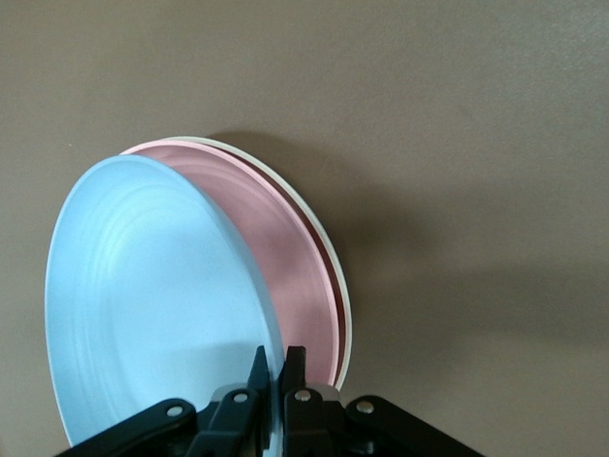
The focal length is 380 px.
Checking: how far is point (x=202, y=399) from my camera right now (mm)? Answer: From the lens, point (x=202, y=399) is about 210 mm away.
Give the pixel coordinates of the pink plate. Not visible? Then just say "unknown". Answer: (x=289, y=259)
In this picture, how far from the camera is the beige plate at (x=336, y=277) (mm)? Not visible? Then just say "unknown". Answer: The beige plate at (x=336, y=277) appears at a camera distance of 198 mm.
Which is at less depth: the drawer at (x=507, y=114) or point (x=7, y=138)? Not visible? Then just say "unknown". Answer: unknown
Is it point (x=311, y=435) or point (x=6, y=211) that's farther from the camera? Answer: Of point (x=311, y=435) and point (x=6, y=211), the one with the larger depth is point (x=6, y=211).
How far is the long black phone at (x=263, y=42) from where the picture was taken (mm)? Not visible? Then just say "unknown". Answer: unknown
